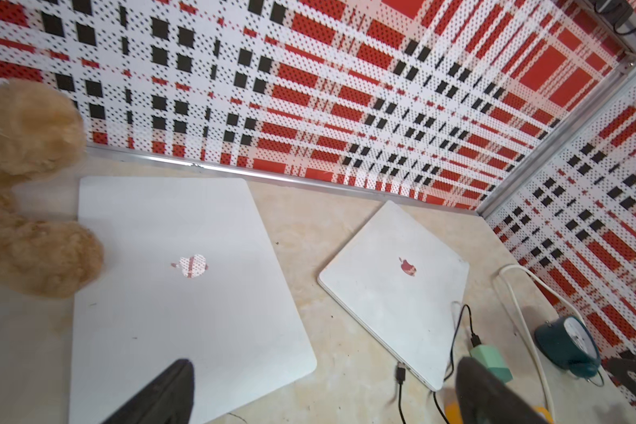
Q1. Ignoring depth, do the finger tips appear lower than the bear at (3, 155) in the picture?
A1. yes

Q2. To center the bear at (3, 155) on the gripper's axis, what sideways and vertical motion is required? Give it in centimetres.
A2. left: 24.2, up: 3.5

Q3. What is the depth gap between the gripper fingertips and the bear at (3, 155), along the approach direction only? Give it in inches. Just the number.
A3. 5.6

